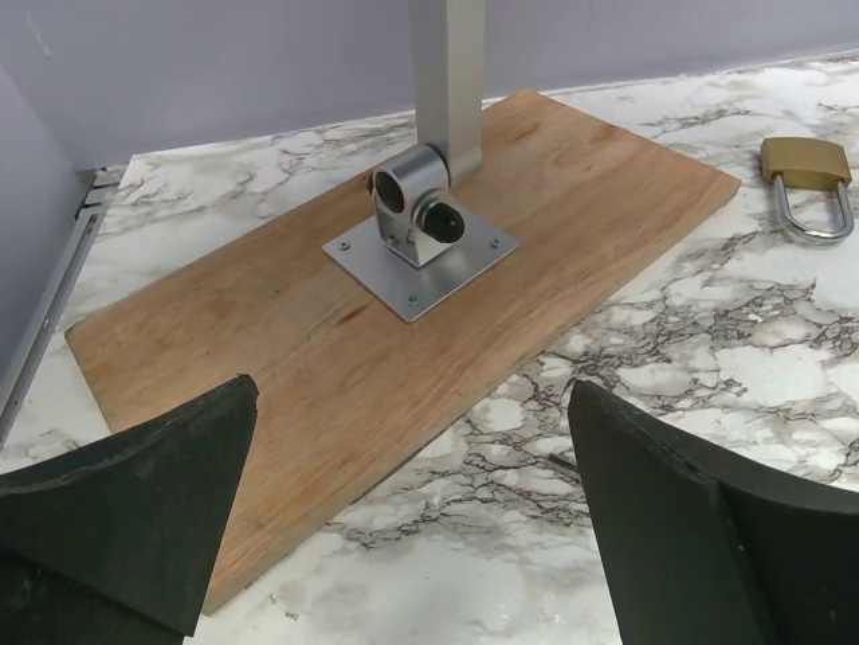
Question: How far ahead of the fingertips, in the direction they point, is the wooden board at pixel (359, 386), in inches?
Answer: Around 3.4 in to go.

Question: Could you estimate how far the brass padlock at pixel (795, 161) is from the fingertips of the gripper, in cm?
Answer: 40.3 cm, roughly.

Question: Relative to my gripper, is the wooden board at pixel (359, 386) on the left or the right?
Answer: Looks like left.

